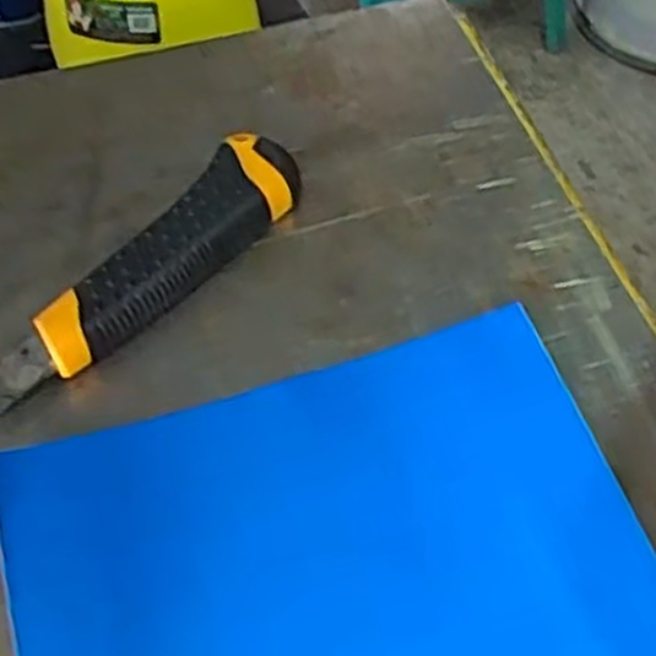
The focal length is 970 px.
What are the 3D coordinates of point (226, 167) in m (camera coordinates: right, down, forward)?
(-0.043, -0.069, 0.423)

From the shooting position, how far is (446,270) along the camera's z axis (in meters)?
0.403

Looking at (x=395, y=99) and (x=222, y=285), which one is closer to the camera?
(x=222, y=285)

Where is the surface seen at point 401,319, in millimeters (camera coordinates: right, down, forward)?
(30, -3, 389)

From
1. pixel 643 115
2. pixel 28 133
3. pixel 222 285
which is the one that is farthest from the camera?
pixel 643 115

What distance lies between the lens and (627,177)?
1.509 meters

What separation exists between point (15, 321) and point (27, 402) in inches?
1.87

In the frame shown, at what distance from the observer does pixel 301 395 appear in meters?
0.367

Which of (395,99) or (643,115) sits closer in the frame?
(395,99)

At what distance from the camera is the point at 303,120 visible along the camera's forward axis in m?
0.459

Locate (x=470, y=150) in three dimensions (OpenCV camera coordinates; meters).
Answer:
(0.067, -0.083, 0.447)

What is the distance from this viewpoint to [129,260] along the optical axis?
15.30 inches

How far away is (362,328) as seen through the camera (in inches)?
15.22

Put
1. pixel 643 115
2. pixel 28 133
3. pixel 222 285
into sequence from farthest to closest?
pixel 643 115
pixel 28 133
pixel 222 285

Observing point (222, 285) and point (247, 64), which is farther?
point (247, 64)

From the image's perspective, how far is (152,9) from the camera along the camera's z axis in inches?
24.05

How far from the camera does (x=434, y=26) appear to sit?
496 mm

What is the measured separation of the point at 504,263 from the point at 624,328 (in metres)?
0.057

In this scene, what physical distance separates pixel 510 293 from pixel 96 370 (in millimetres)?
166

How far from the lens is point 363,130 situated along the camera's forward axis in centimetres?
45.6

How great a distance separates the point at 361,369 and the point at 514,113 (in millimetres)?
167

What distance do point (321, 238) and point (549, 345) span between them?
10.8cm

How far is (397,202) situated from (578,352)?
0.108 metres
